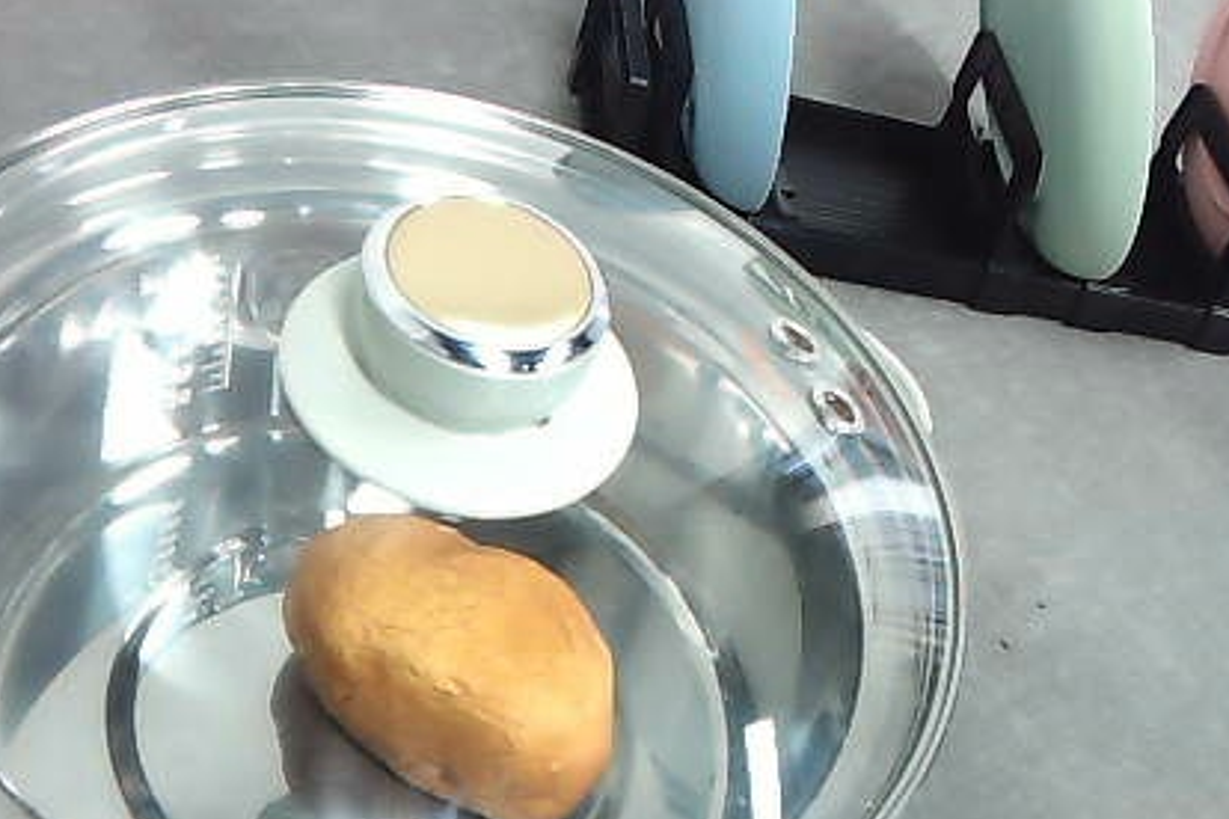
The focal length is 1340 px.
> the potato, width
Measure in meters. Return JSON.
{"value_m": 0.060}
